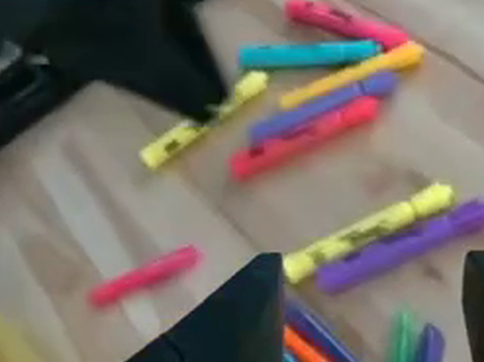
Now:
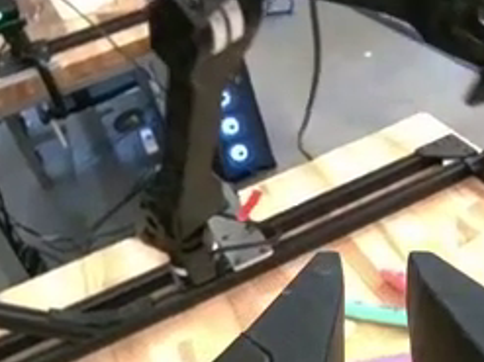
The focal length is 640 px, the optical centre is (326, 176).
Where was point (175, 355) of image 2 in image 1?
[62, 160]
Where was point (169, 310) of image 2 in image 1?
[38, 110]
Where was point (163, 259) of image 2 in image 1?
[14, 53]
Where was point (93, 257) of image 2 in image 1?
out of view
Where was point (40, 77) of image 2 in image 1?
out of view
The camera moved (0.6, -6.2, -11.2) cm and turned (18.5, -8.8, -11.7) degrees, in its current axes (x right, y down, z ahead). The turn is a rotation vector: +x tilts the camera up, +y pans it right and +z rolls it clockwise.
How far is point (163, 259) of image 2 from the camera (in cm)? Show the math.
Same point in image 1: (14, 53)
Lens distortion: small
With the camera's turn undone = (14, 53) rotated by (-18.5, 8.8, 11.7) degrees = (142, 215)
Parallax in y = 215 - 259 = -44 px
Pixels from centre = 215 - 176 = 39 px
Depth = (focal length * move down - pixels from centre * move ahead) / parallax = (640 * (-6.2) - 39 * (-11.2)) / (-44) = (-3968 - (-436.8)) / (-44) = -3531.2 / (-44) = 80.3 cm
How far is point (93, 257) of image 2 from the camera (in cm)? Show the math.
Same point in image 1: out of view, so can't triangulate
Depth: about 85.0 cm
